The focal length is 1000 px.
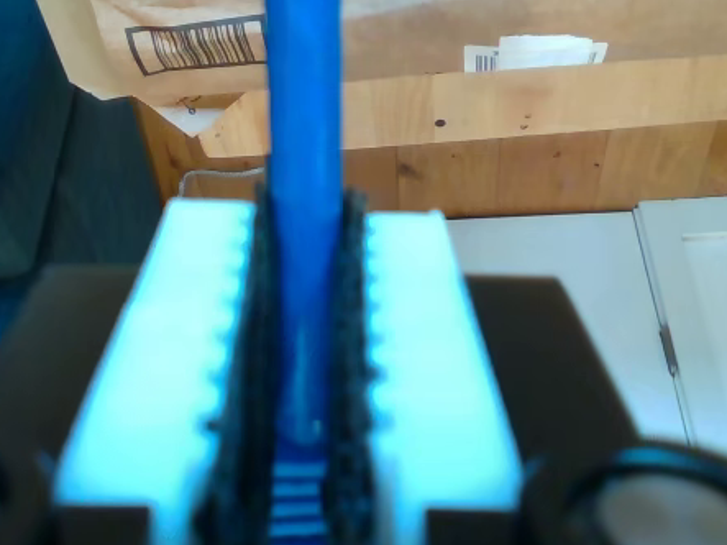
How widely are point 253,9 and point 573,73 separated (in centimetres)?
27.0

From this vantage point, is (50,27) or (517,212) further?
(517,212)

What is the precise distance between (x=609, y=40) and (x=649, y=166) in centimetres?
146.8

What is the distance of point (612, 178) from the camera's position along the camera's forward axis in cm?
196.5

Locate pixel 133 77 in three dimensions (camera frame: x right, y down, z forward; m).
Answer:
(-0.132, -0.112, 0.567)

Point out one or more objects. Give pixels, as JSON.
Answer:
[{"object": "cable", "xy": [302, 40]}]

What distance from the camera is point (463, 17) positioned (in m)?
0.531

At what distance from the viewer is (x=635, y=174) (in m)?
1.962

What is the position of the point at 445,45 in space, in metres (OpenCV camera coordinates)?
(0.045, -0.126, 0.551)

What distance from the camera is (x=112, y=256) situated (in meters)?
1.461

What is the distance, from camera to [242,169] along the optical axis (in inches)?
72.46

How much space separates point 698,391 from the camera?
73.35 inches

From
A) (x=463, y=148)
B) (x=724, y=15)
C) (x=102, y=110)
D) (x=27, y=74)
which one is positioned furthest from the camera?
(x=463, y=148)

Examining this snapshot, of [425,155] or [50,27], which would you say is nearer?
[50,27]

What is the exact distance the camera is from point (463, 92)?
2.330ft

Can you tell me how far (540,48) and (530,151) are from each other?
1.356m

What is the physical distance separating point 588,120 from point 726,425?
1.255 meters

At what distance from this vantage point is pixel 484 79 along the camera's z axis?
2.299 feet
